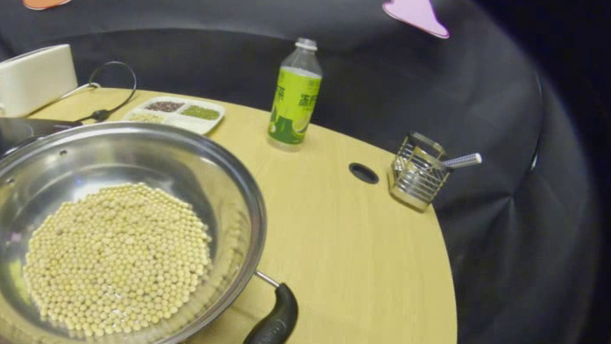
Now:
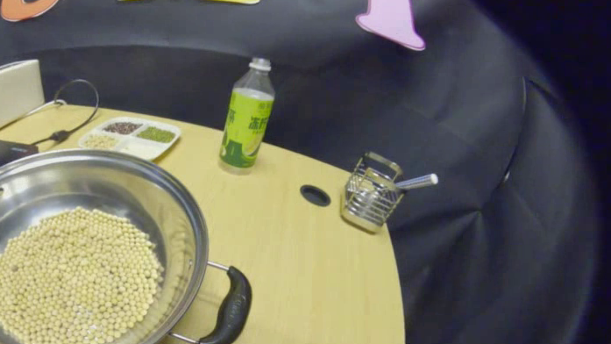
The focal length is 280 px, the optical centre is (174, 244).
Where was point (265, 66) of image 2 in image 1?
[311, 46]
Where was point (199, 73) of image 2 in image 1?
[237, 55]
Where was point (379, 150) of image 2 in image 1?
[421, 131]
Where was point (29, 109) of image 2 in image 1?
[63, 92]
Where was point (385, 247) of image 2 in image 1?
[433, 225]
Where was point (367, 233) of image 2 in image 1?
[416, 211]
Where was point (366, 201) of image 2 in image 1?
[413, 180]
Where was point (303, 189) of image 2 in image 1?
[352, 166]
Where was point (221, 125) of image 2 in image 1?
[267, 104]
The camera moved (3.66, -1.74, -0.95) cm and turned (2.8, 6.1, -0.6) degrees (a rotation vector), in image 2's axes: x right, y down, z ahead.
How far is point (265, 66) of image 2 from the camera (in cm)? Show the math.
In image 1: (311, 46)
Lens distortion: too large to triangulate
Depth ≈ 30.3 cm
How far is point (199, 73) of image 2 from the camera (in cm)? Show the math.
In image 1: (237, 55)
Lens distortion: too large to triangulate
Depth ≈ 55.6 cm
